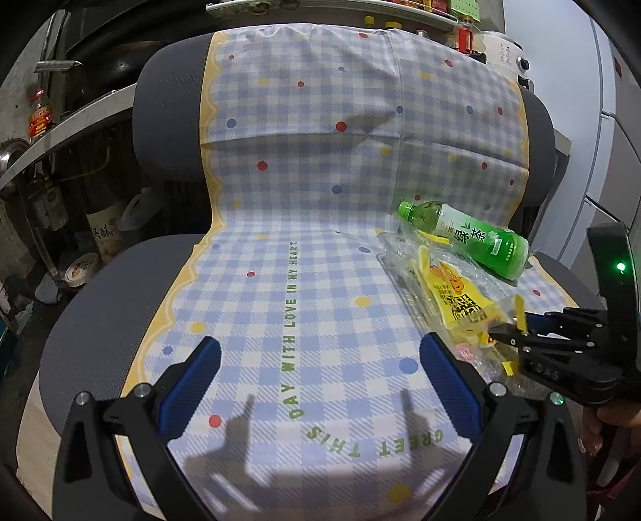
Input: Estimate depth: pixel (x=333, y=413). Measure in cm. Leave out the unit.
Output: 14.4
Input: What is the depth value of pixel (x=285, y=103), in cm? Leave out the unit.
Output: 29.2
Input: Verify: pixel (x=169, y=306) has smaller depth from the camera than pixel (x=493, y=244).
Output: yes
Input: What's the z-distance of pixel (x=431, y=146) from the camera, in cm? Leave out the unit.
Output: 30.7
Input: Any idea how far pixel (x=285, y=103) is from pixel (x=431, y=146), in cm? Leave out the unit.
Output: 22.2
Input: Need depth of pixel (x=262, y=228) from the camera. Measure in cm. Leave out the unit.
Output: 38.1
